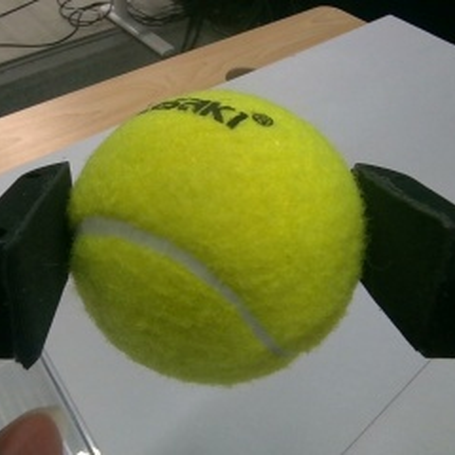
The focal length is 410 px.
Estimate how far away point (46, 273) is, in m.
0.090
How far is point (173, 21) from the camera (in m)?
1.978
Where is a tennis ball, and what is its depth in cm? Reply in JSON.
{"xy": [217, 234], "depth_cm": 7.6}
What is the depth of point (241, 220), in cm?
7.7
